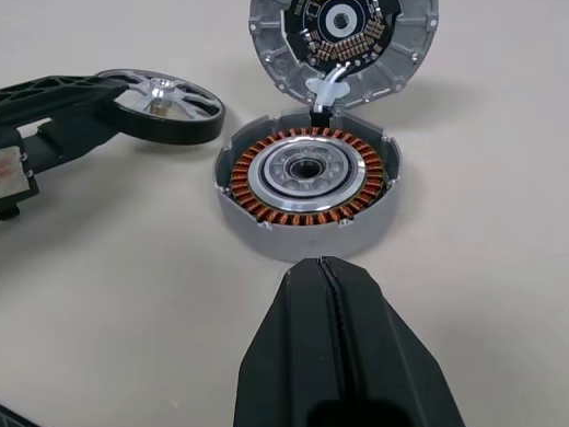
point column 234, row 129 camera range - 279mm
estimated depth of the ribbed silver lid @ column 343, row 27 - 220mm
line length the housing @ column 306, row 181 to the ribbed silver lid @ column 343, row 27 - 80mm
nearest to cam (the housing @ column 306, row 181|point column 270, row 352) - point column 270, row 352
